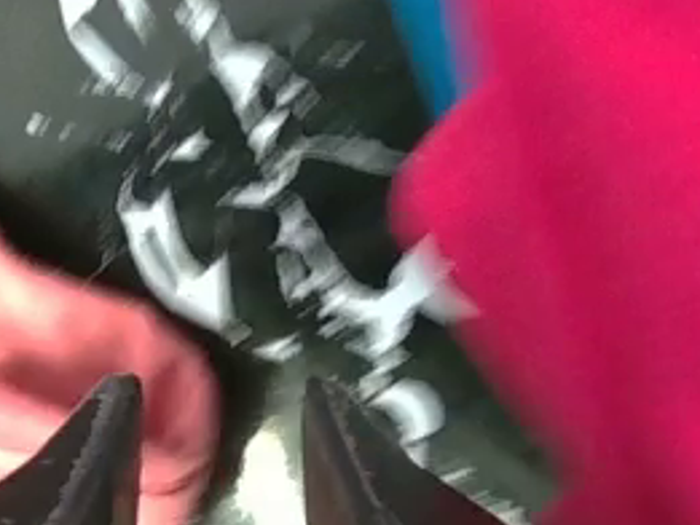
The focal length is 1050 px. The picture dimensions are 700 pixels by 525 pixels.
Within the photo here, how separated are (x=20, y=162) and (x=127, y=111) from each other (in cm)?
2.3

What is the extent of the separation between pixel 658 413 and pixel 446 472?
0.069m

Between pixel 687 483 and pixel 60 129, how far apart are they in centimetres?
11.8

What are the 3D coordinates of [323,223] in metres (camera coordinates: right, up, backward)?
(-0.005, 0.006, -0.171)

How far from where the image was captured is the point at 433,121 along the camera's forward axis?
0.163 meters

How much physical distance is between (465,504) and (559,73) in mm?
43

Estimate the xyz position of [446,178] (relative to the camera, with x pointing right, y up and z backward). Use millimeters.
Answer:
(11, 10, -123)

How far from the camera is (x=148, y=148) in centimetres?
17.6

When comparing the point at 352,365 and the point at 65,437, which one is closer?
the point at 65,437

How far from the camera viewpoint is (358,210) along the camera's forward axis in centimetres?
16.9

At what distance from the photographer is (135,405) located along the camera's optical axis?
5.16 inches

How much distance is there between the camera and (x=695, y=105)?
0.332 ft

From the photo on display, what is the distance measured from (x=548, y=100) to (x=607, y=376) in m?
0.029

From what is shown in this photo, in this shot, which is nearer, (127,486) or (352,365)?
(127,486)

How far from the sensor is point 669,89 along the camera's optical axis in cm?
10.2

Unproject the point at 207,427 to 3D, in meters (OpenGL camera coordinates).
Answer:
(-0.025, -0.028, -0.178)

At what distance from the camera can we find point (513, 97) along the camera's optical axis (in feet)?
0.366

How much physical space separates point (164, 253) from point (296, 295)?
0.95 inches

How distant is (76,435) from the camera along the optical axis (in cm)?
11.7

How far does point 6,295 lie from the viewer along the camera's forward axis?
173 millimetres
